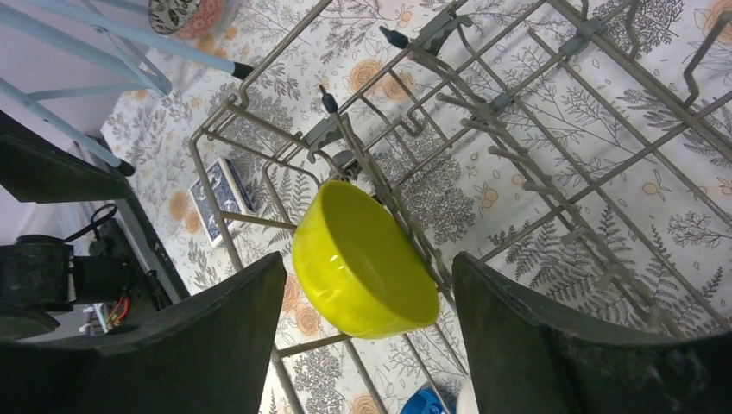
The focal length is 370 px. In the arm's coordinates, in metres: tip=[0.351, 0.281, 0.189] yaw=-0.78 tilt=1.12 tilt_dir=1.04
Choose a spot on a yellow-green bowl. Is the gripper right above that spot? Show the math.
Yellow-green bowl: at (364, 288)
Going straight down, the gripper lands at: (470, 268)
Offset right in the picture ≈ -0.023 m
Offset up in the picture ≈ -0.014 m
Picture right, in the arm's axes = (cos(yaw), sin(yaw)) = (cos(-0.78), sin(-0.78)) = (0.711, -0.703)
Picture up, in the arm's axes = (-sin(yaw), cos(yaw)) = (0.703, 0.711)
Move = offset right * picture right + offset up * picture up = -0.023 * (0.711, -0.703) + (-0.014) * (0.703, 0.711) = (-0.026, 0.006) m
Goal = tip + move = (0.351, 0.281) + (-0.026, 0.006) = (0.325, 0.287) m
Length of the move = sqrt((-0.026)^2 + 0.006^2) = 0.027 m
Lined up (within 0.02 m)? 0.027 >= 0.02, so no
